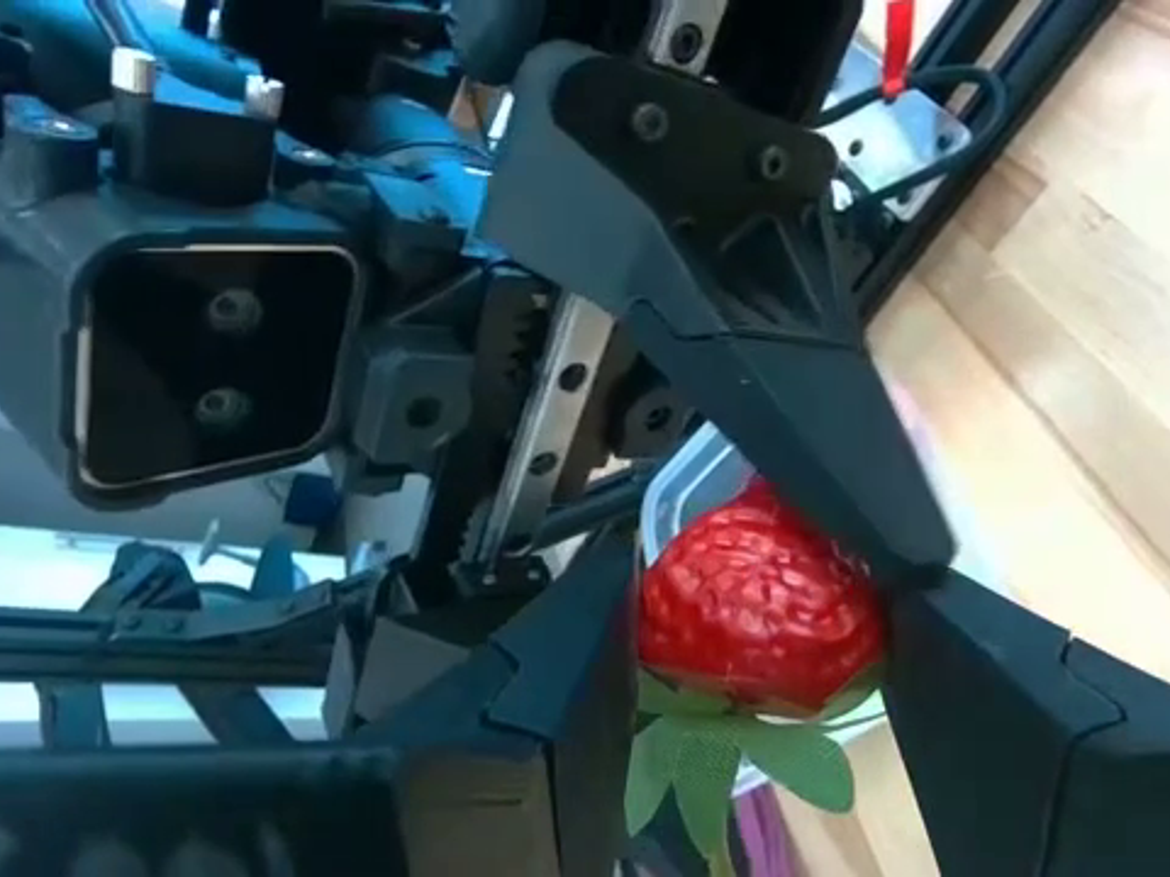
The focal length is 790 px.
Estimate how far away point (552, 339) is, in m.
0.143
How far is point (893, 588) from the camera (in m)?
0.092
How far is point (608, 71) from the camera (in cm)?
10.5
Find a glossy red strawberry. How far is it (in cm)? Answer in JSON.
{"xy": [764, 624], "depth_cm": 8.9}
